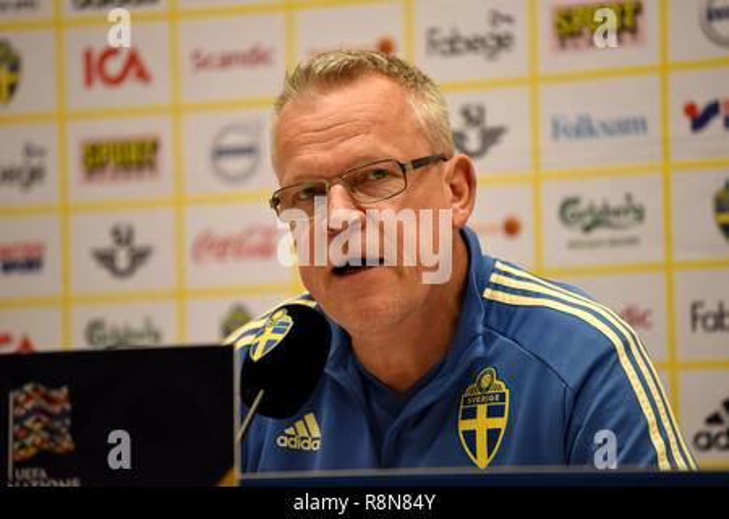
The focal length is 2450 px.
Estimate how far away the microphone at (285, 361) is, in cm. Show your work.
Opposite edges: (285, 303), (285, 418)
Real span across the line of sight: about 9.3 cm
Span in pixels = 418 - 303 = 115 px
Depth = focal length * real span / span in pixels = 2450 * 9.3 / 115 = 198.1 cm
